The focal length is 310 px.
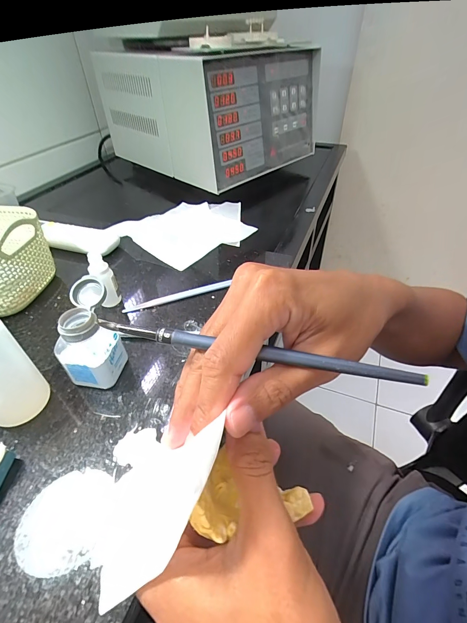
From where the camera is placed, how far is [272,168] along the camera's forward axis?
664 millimetres

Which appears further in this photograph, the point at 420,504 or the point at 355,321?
the point at 420,504

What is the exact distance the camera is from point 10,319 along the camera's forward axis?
34.6cm

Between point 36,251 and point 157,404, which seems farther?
point 36,251

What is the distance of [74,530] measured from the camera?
199 mm

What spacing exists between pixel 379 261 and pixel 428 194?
0.29 metres

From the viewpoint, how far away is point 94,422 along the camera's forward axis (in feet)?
0.83

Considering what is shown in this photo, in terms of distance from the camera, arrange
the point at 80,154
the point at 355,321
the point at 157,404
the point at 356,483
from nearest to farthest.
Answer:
1. the point at 355,321
2. the point at 157,404
3. the point at 356,483
4. the point at 80,154

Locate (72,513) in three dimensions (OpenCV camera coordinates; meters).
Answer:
(-0.107, 0.135, 0.206)

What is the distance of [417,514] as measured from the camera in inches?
14.63

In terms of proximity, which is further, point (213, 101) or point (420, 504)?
point (213, 101)

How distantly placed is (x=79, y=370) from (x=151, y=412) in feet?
0.23

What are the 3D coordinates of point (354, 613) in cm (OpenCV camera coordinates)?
(13.1, 32.7, 33.4)

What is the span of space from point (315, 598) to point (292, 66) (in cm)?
75.5

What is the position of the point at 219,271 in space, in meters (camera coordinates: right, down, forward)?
(-0.018, -0.053, 0.408)

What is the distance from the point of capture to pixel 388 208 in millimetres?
1057

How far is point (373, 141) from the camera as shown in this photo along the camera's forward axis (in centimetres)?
82.2

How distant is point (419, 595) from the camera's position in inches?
11.46

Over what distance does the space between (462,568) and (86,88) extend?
100.5 centimetres

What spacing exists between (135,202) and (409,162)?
0.78m

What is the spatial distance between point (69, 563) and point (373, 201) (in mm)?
1150

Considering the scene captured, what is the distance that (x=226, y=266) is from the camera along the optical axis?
414 mm

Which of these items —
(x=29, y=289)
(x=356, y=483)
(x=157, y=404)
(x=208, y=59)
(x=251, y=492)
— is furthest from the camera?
(x=208, y=59)
